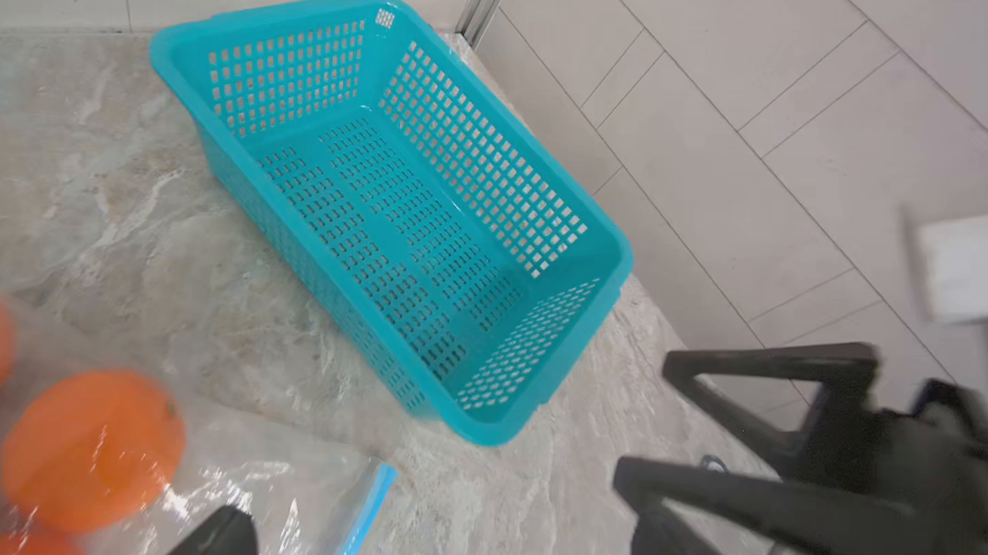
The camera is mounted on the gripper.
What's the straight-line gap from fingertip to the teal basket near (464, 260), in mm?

Approximately 379mm

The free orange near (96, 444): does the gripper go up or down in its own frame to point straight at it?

Down

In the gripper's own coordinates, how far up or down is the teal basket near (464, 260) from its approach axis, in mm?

131mm down

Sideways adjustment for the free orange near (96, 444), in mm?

175mm to the left

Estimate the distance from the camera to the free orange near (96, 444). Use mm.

Approximately 230mm

